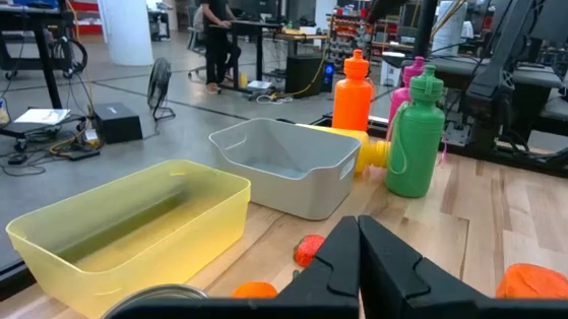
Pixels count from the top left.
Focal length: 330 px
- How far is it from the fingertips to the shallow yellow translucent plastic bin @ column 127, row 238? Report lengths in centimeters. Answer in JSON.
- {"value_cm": 34.7}
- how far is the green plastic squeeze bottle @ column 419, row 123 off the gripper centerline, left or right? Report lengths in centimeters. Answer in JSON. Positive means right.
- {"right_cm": 11.8}
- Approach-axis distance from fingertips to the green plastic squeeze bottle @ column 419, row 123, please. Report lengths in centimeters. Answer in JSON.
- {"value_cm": 36.6}
